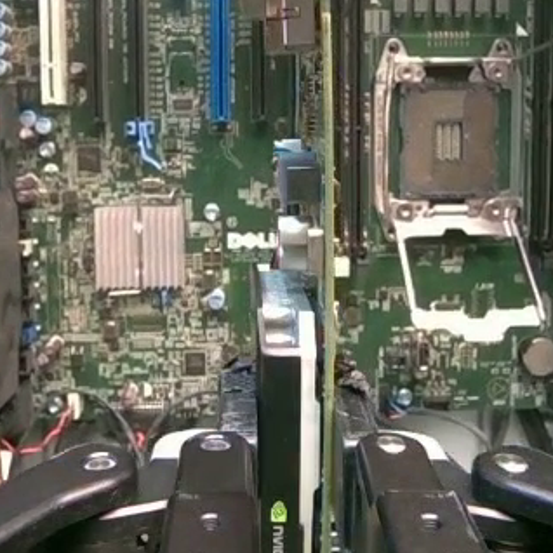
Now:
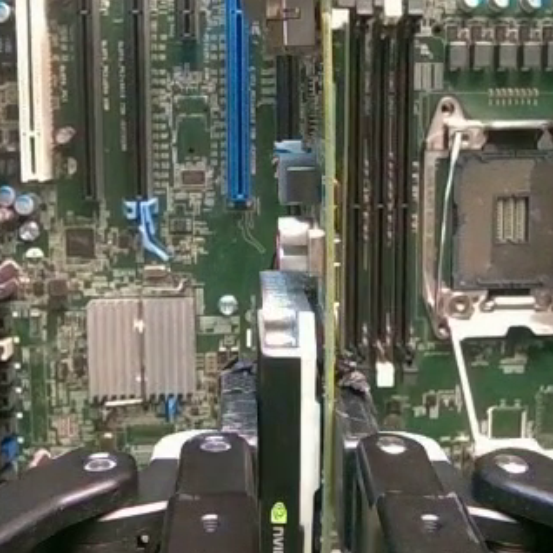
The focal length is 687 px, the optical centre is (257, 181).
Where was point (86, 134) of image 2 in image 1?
[94, 67]
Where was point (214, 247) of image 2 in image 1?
[200, 163]
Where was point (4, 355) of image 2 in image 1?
[25, 252]
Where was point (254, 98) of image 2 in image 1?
[233, 39]
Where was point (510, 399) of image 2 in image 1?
[450, 294]
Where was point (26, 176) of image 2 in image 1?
[46, 100]
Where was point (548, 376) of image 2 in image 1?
[481, 275]
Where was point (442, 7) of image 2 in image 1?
out of view
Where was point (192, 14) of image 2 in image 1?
out of view
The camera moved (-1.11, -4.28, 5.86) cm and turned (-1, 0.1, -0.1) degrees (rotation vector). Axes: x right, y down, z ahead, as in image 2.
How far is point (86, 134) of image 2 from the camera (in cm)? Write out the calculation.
Same point in image 1: (94, 67)
Lens distortion: small
Without the rotation = (94, 67) rotated by (1, -0.1, 0.1) degrees = (92, 54)
Disparity in y = 54 - 134 = -80 px
Pixels from centre = 54 - 181 = -127 px
Depth = (focal length · move down - pixels from centre · move ahead) / disparity = (687 · (-4.28) - (-127) · 5.86) / (-80) = (-2940.36 - (-744.22)) / (-80) = -2196.14 / (-80) = 27.5 cm
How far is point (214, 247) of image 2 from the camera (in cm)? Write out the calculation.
Same point in image 1: (200, 163)
Lens distortion: small
Without the rotation = (200, 163) rotated by (1, -0.1, 0.1) degrees = (199, 151)
Disparity in y = 151 - 247 = -96 px
Pixels from centre = 151 - 181 = -30 px
Depth = (focal length · move down - pixels from centre · move ahead) / disparity = (687 · (-4.28) - (-30) · 5.86) / (-96) = (-2940.36 - (-175.8)) / (-96) = -2764.56 / (-96) = 28.8 cm
